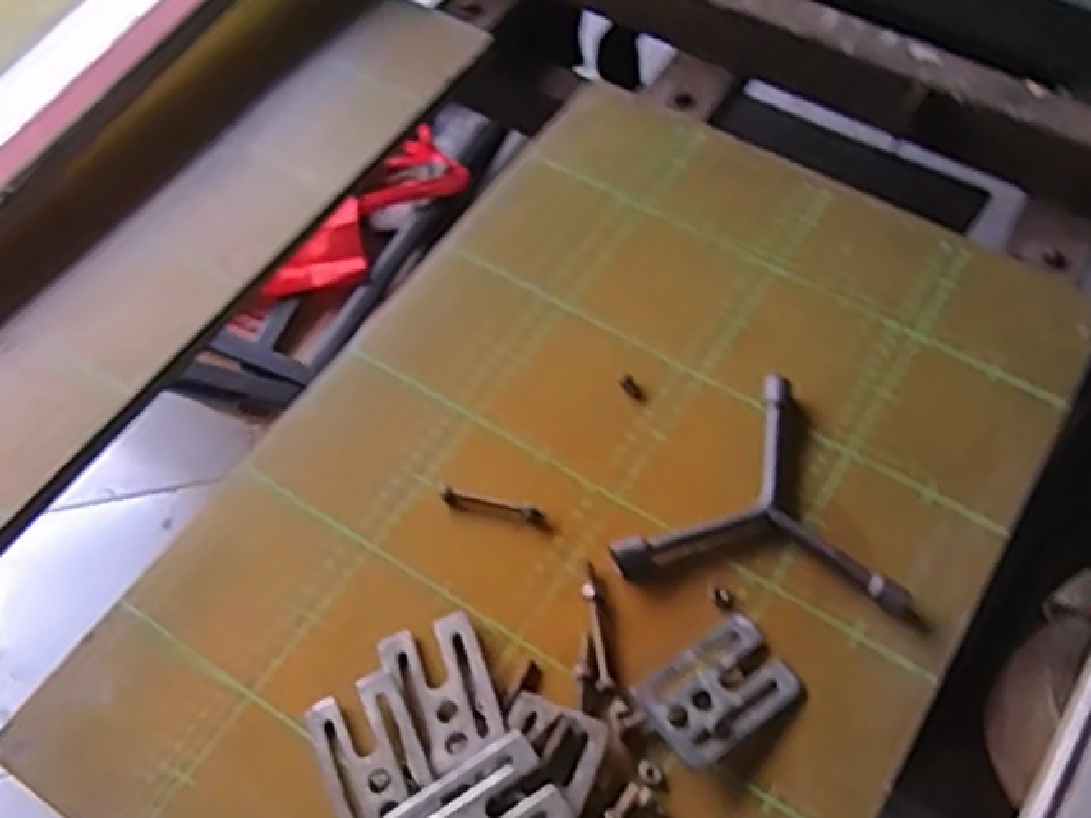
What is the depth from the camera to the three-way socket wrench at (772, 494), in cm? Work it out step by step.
Opposite edges: (624, 577), (888, 577)
Actual size parallel to the image plane: about 15.4 cm
Size in pixels = 888 - 624 = 264 px
Focal length: about 1050 px
Distance from the camera = focal length * actual size / size in pixels = 1050 * 15.4 / 264 = 61.2 cm
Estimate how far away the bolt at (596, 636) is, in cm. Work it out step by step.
Opposite edges: (586, 581), (606, 691)
Actual size parallel to the image plane: about 6.0 cm
Size in pixels = sqrt((606 - 586)^2 + (691 - 581)^2) = 112 px
Distance from the camera = focal length * actual size / size in pixels = 1050 * 6.0 / 112 = 56.2 cm
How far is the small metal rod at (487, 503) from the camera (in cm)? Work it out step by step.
Opposite edges: (440, 494), (546, 519)
Actual size parallel to the image plane: about 6.3 cm
Size in pixels = sqrt((546 - 440)^2 + (519 - 494)^2) = 109 px
Distance from the camera = focal length * actual size / size in pixels = 1050 * 6.3 / 109 = 60.7 cm
